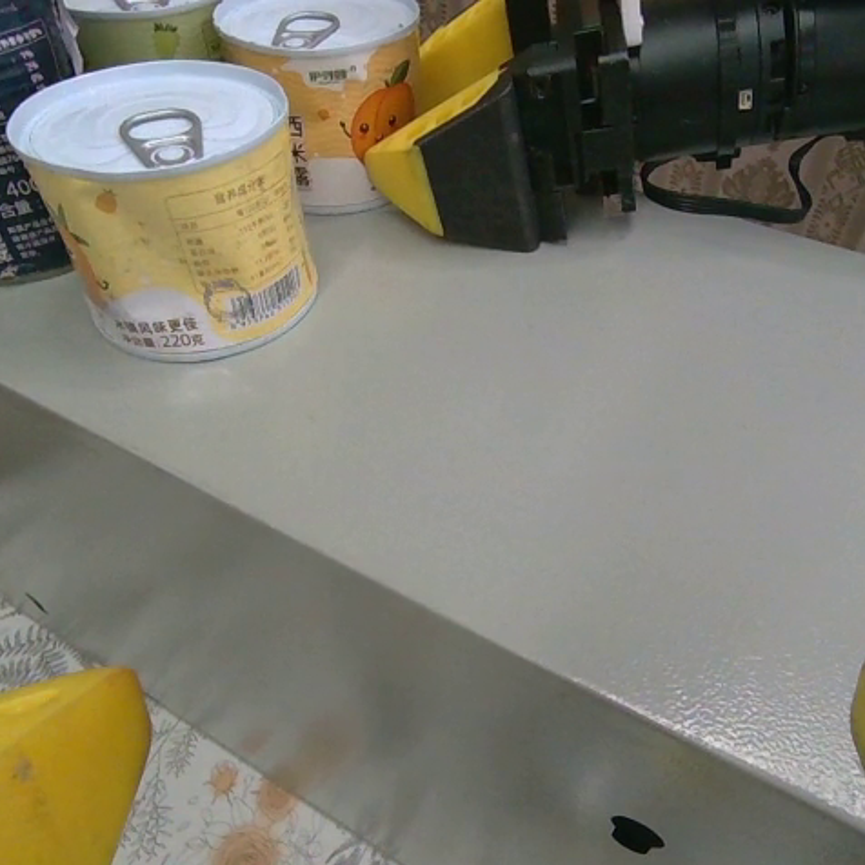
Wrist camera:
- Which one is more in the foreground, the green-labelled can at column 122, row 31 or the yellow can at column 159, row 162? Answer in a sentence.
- Comparing the green-labelled can at column 122, row 31 and the yellow can at column 159, row 162, the smaller distance from the camera belongs to the yellow can.
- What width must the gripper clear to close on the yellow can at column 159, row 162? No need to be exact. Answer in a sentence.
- The true width of the yellow can at column 159, row 162 is 0.06 meters.
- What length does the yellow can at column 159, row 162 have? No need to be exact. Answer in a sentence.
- The true length of the yellow can at column 159, row 162, not its pixel size, is 0.09 meters.
